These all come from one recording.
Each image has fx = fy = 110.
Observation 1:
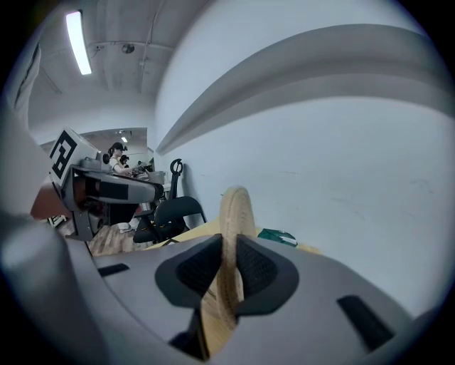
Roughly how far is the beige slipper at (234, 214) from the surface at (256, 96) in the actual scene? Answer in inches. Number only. 22.5
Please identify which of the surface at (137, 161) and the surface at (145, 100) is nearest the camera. surface at (145, 100)
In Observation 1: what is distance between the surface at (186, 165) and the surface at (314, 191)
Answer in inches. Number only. 49.0
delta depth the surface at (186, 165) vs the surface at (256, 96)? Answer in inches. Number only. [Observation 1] 31.1
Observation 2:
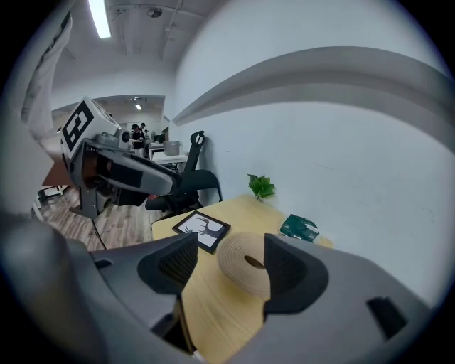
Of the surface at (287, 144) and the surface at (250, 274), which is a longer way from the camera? surface at (287, 144)
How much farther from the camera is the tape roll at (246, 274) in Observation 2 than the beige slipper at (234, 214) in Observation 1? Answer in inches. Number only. 4.2
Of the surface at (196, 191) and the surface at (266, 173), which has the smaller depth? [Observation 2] surface at (266, 173)
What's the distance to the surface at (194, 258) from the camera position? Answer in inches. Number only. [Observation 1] 2.7
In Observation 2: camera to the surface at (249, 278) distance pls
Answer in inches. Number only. 8.5
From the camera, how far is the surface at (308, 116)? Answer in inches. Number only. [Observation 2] 15.1
